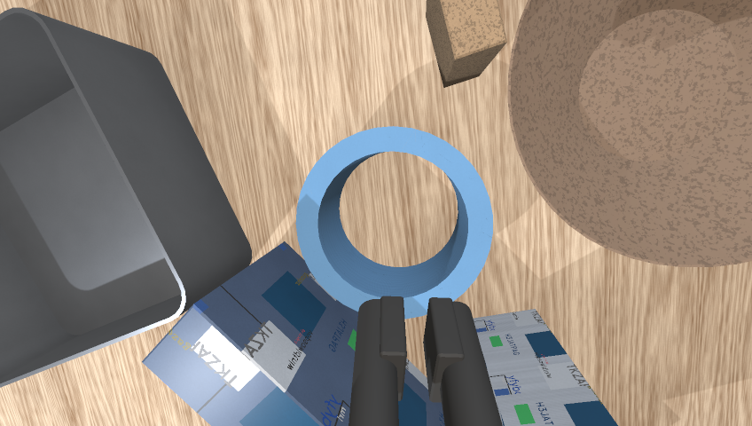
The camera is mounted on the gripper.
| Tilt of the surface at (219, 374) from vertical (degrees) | 90° |
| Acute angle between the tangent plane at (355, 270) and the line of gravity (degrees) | 0° |
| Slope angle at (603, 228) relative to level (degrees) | 44° |
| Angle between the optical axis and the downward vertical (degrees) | 13° |
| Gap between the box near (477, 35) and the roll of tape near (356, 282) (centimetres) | 2.9 centimeters |
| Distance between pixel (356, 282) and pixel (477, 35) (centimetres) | 13.0 centimeters |
